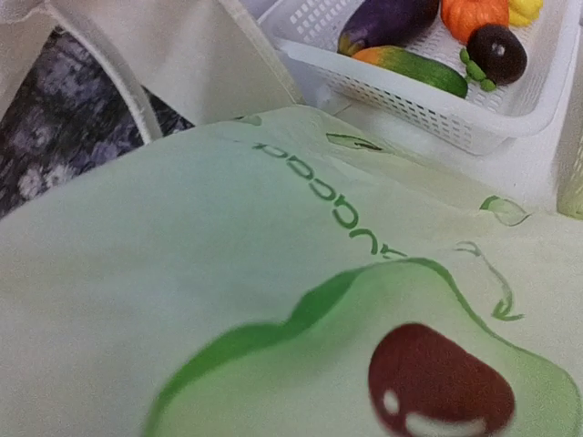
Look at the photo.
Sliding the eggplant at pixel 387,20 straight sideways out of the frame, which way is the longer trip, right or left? Left
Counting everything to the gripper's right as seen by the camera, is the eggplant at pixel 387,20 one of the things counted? Yes
